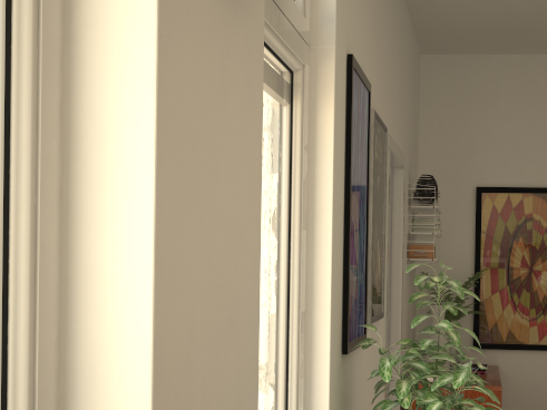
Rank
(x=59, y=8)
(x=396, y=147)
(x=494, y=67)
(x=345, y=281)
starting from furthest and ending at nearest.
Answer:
(x=494, y=67)
(x=396, y=147)
(x=345, y=281)
(x=59, y=8)

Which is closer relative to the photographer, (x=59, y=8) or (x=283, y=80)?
(x=59, y=8)

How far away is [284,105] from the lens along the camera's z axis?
2918 millimetres

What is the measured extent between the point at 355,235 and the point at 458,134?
3612 millimetres

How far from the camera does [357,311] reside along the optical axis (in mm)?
3520

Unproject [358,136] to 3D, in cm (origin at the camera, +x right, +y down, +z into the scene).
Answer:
(30, -24, 350)

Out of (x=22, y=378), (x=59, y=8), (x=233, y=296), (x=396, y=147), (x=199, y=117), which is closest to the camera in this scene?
(x=22, y=378)

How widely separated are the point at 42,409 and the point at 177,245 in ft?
1.03

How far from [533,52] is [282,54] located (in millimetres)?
4388

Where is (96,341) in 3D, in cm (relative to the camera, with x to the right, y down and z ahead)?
(-25, 20, 144)

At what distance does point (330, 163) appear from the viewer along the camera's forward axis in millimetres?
3068

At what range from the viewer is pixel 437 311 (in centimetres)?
595

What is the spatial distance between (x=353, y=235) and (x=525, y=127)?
3.74 m

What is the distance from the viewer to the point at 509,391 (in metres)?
6.69

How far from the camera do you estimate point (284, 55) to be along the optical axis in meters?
2.82

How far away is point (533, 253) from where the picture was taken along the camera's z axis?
6.70 m

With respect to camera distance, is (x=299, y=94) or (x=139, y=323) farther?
(x=299, y=94)

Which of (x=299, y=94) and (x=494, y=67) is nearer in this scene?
(x=299, y=94)

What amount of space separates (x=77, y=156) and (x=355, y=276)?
2.12m

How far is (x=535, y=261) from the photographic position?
22.0 ft

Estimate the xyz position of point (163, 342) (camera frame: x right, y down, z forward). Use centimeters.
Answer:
(-16, 20, 147)

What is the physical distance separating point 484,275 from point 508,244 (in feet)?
0.91

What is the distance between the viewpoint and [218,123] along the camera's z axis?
177 cm
